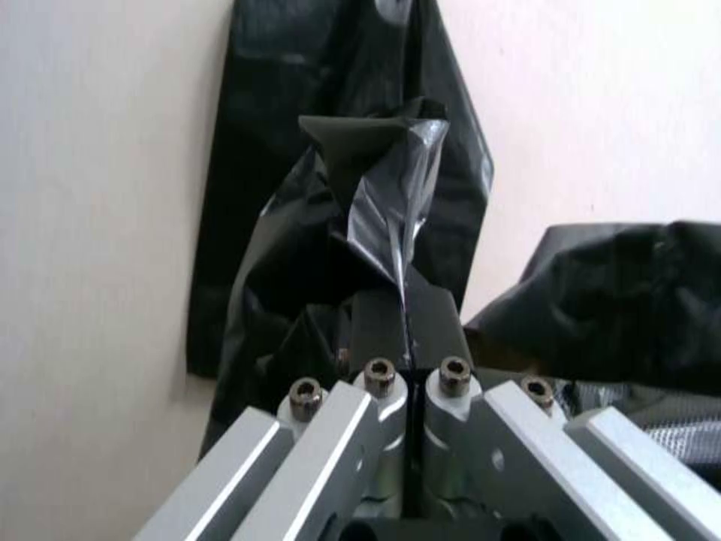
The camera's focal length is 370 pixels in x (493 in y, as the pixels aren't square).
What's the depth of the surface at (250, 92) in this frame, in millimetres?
335 mm or so.
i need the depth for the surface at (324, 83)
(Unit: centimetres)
Depth: 35.0 cm.
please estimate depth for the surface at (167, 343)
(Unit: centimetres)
Looks like 35.8 cm.
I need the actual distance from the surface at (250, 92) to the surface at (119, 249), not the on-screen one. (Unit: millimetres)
That's roughly 162 mm.
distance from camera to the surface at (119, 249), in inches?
Maybe 13.1 in.
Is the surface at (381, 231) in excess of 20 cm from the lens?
no
